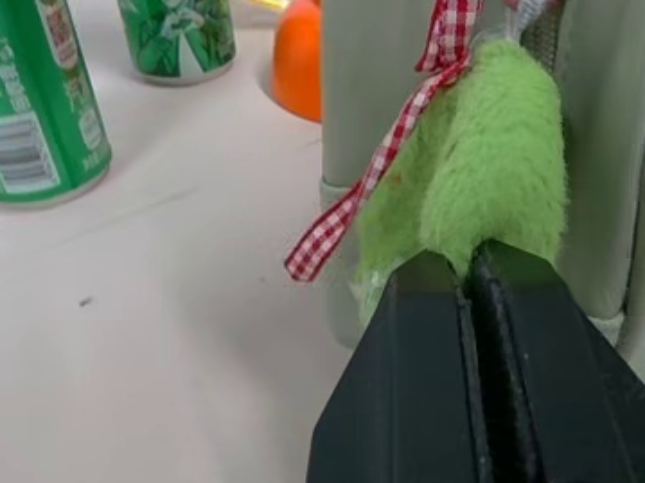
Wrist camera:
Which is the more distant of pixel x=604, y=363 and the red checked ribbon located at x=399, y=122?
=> The red checked ribbon located at x=399, y=122
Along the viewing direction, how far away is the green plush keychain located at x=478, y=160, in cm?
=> 9.7 cm
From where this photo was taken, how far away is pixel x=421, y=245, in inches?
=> 4.1 in
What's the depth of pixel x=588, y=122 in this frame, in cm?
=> 11.3 cm
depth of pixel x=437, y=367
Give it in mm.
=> 68 mm
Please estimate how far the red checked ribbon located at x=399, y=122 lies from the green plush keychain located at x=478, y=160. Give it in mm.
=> 22 mm
